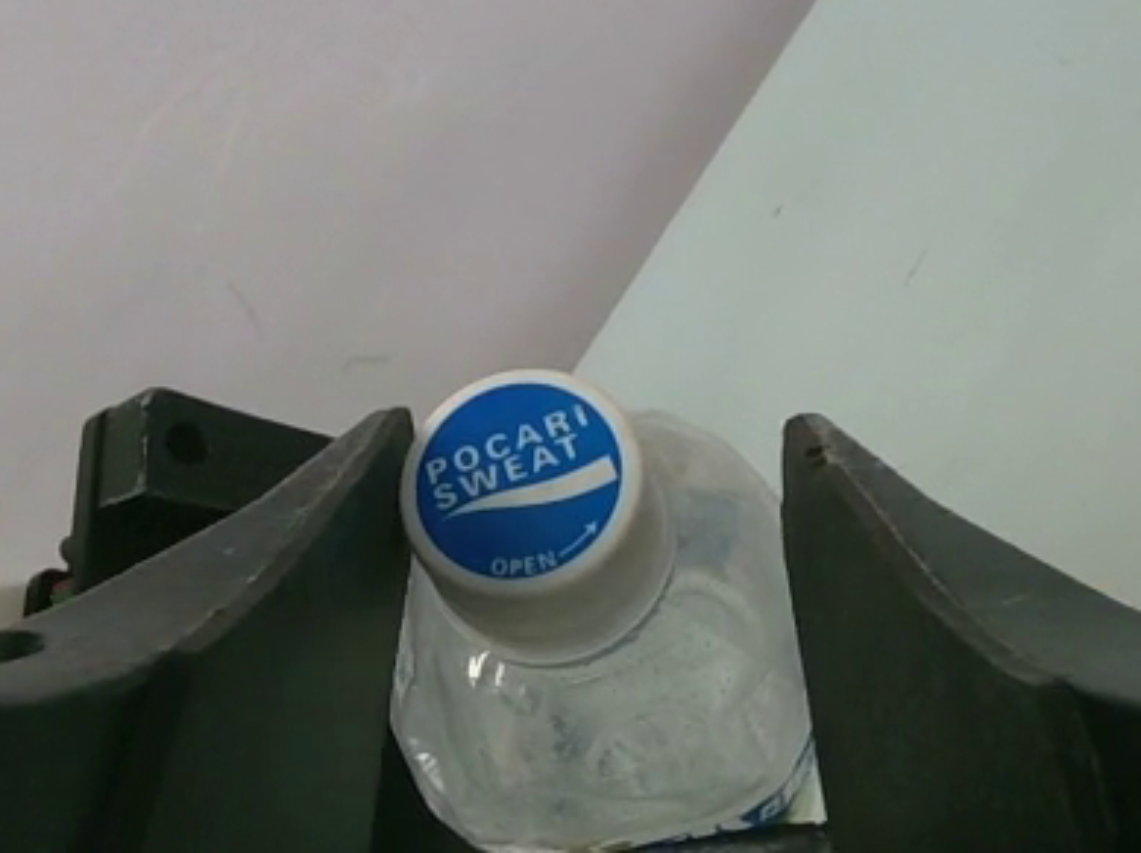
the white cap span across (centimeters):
2.9
